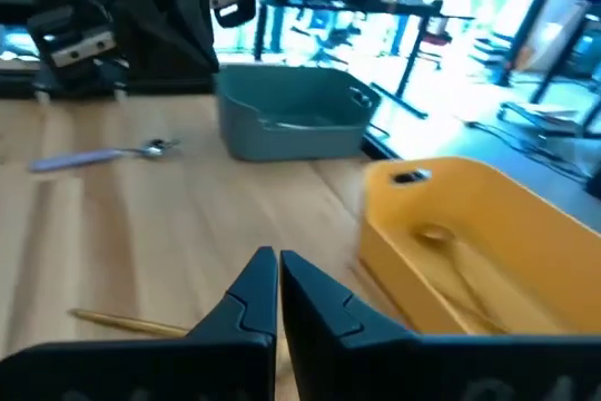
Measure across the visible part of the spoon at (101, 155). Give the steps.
Physical size: about 15.7 cm
Opposite edges: (32, 163), (172, 147)
Size in the image = sqrt((172 - 32)^2 + (163 - 147)^2) = 141 px
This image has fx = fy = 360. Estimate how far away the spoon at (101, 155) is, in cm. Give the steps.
Depth = focal length * physical size / size in the image = 360 * 15.7 / 141 = 40.1 cm
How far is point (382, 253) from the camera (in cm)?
29.5
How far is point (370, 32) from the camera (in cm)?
336.0
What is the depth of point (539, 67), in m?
3.724
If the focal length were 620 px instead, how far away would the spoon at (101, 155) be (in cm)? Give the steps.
Depth = focal length * physical size / size in the image = 620 * 15.7 / 141 = 69.0 cm
